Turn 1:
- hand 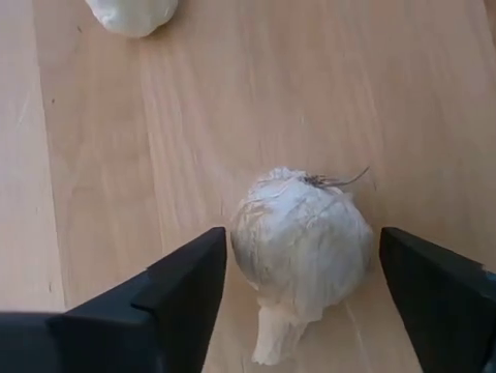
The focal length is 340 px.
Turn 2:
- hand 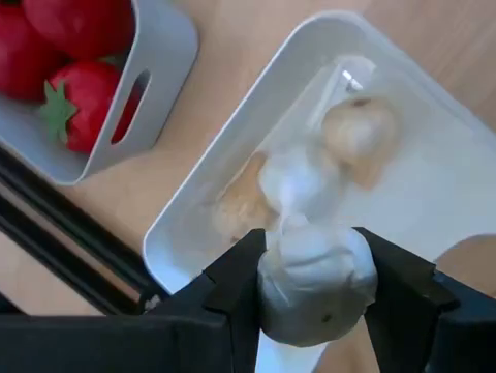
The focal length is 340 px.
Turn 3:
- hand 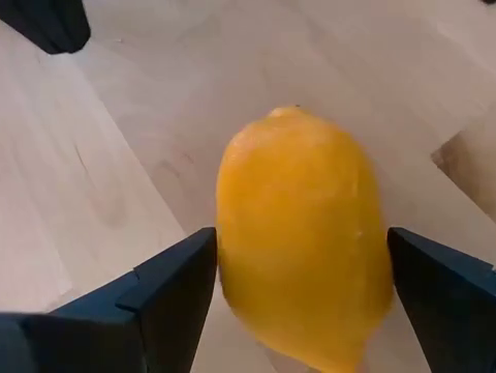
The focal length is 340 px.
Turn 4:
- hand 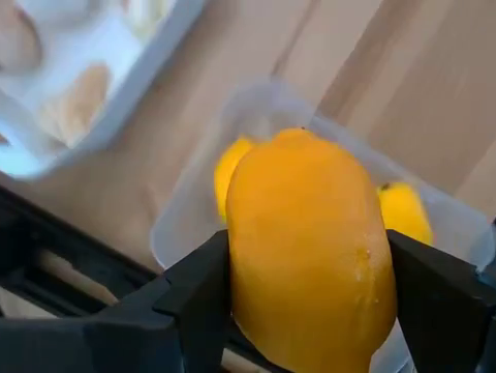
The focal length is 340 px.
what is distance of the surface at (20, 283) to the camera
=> approx. 31.6 cm
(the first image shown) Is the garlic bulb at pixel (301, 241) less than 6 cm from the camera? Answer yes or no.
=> no
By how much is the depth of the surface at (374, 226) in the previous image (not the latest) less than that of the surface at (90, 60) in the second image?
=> 16.0 cm
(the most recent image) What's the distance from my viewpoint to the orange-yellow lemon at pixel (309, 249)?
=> approx. 8.4 cm
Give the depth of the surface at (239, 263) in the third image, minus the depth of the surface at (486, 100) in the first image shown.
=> -2.7 cm
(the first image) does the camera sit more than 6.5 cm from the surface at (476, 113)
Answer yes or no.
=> yes
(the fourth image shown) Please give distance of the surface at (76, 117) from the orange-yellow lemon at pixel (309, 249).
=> approx. 24.8 cm
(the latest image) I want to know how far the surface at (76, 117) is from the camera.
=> approx. 27.0 cm
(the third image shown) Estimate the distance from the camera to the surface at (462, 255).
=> approx. 8.0 cm
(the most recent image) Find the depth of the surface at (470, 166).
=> approx. 27.2 cm
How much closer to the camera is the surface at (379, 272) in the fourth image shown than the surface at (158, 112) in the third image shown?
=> 7.1 cm
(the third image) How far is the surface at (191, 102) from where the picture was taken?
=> approx. 15.3 cm
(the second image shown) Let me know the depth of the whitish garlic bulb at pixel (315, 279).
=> approx. 7.6 cm
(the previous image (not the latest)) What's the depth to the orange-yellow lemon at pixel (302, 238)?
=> approx. 8.2 cm
